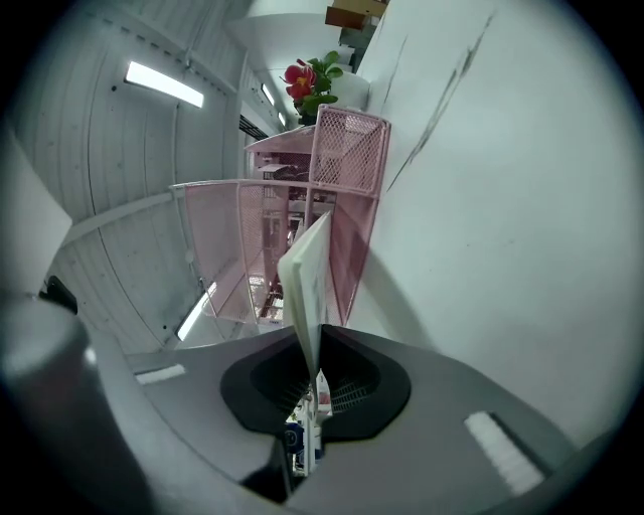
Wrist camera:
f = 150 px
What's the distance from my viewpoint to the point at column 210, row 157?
roughly 2273 mm
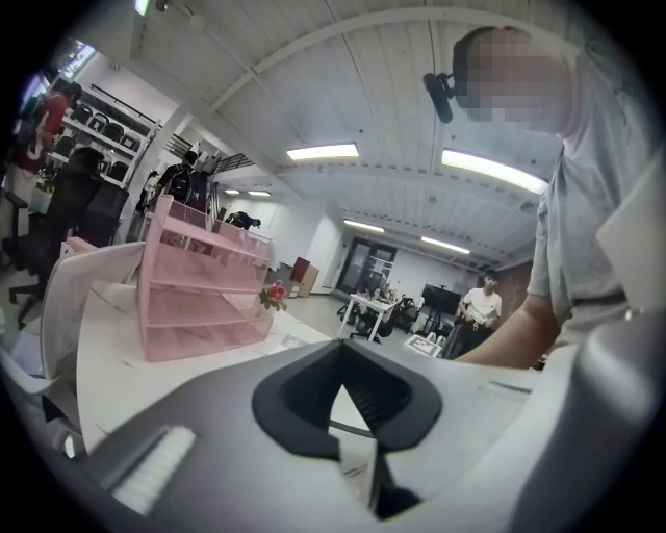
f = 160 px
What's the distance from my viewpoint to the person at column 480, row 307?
roughly 1494 mm
